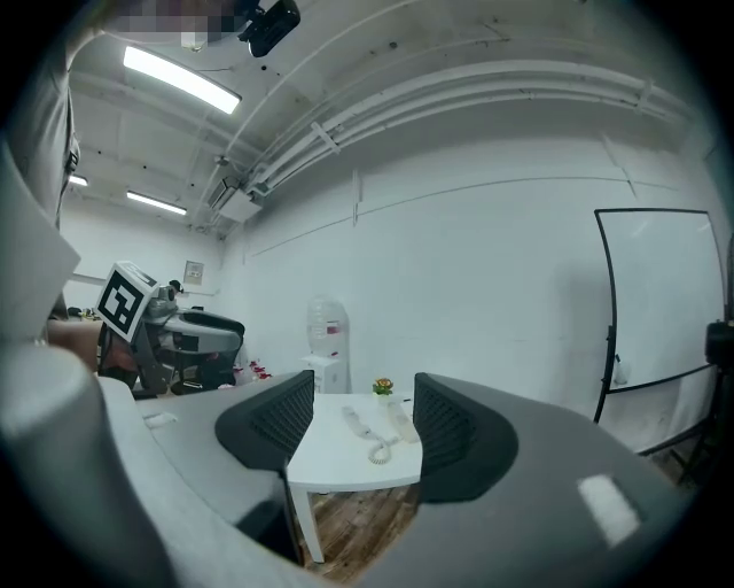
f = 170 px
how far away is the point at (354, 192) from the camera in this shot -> 163cm
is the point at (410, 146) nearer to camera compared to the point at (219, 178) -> Yes
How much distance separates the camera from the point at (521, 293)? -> 82cm
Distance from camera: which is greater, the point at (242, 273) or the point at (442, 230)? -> The point at (242, 273)
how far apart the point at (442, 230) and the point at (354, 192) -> 99cm
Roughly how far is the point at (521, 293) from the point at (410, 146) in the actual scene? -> 161cm
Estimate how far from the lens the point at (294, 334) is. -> 185cm
